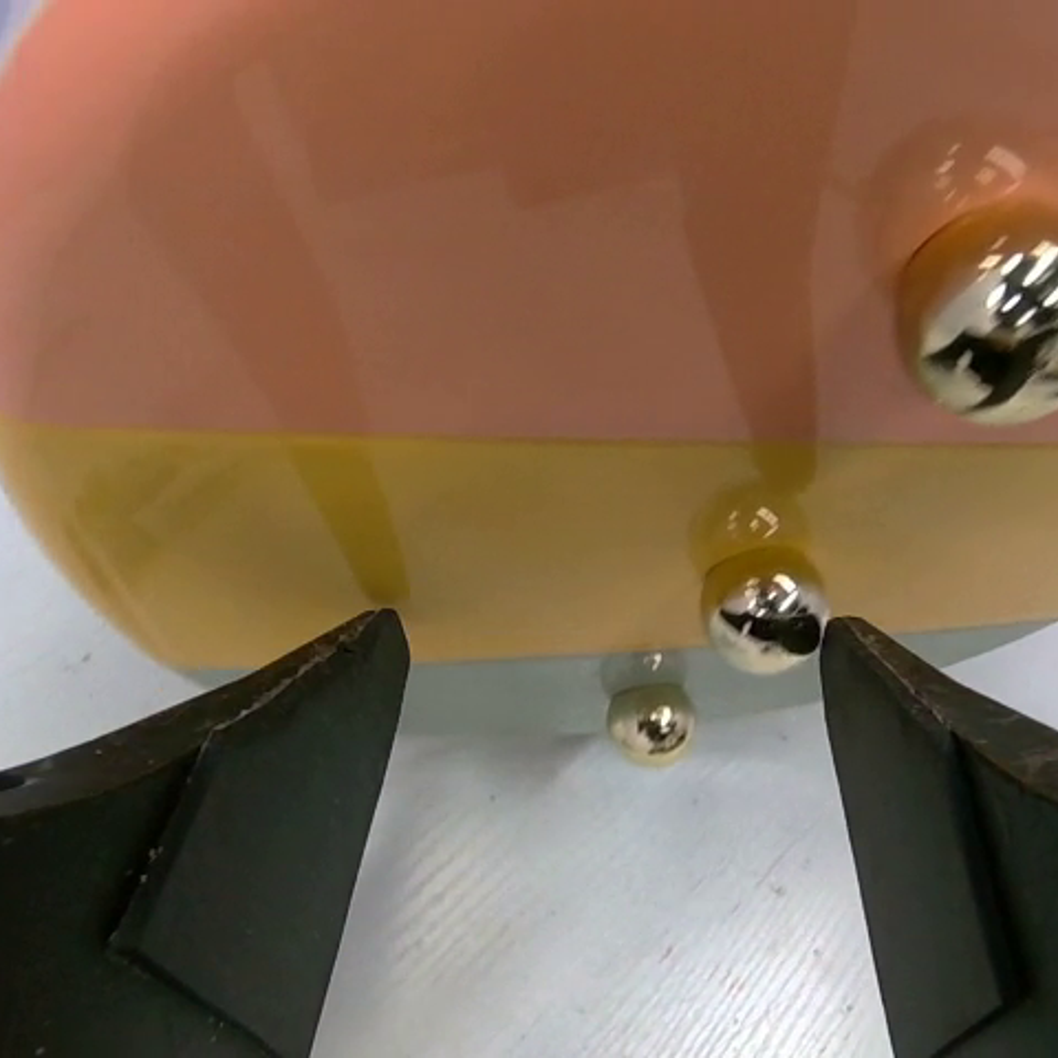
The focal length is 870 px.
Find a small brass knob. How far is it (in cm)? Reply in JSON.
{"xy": [1006, 298], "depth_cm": 9.3}
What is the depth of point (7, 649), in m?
0.247
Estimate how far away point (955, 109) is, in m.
0.087
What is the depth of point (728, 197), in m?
0.092
